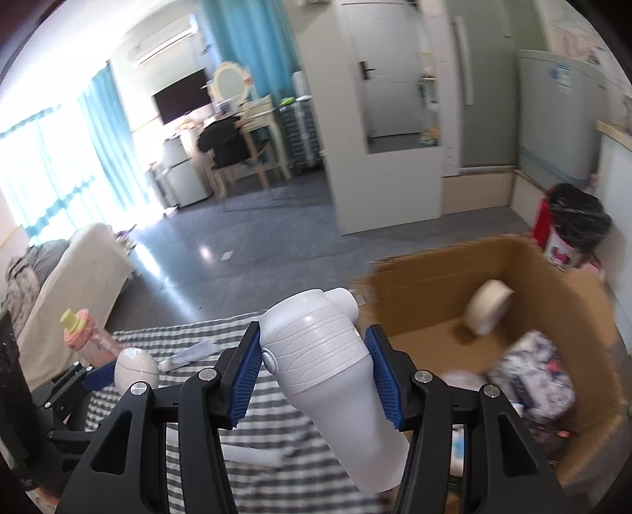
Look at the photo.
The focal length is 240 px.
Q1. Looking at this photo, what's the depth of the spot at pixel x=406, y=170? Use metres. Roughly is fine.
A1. 1.12 metres

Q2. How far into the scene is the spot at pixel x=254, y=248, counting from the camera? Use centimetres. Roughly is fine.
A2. 150 centimetres

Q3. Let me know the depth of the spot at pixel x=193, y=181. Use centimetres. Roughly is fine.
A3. 230 centimetres

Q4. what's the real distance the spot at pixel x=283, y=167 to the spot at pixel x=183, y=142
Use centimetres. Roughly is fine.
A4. 112 centimetres

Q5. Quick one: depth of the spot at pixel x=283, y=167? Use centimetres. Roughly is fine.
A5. 224 centimetres

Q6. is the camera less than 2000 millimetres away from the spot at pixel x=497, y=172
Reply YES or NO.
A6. YES

